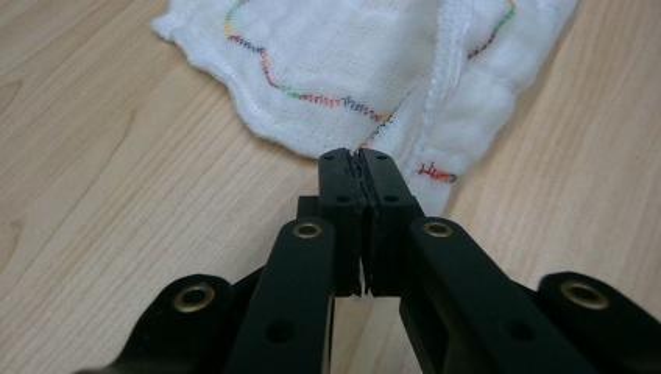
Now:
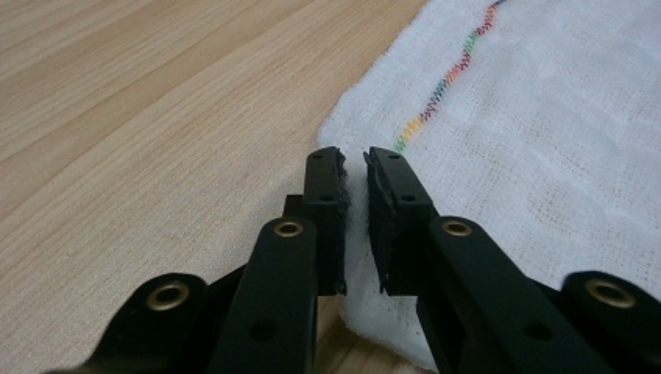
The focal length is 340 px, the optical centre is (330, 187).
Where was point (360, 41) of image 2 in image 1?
out of view
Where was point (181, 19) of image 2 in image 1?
out of view
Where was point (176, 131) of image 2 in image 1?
[141, 23]
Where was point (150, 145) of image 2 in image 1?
[125, 33]
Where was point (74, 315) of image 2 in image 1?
[92, 122]
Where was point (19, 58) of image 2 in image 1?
out of view
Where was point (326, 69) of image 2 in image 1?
out of view
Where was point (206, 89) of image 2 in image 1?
out of view
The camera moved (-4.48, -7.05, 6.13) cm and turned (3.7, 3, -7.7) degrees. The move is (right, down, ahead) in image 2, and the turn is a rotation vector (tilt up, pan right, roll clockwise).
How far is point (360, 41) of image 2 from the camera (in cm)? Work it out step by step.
Match in image 1: out of view, so can't triangulate
Depth ~ 14.9 cm
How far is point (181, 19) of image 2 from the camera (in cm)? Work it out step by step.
Match in image 1: out of view, so can't triangulate
Depth ~ 14.6 cm
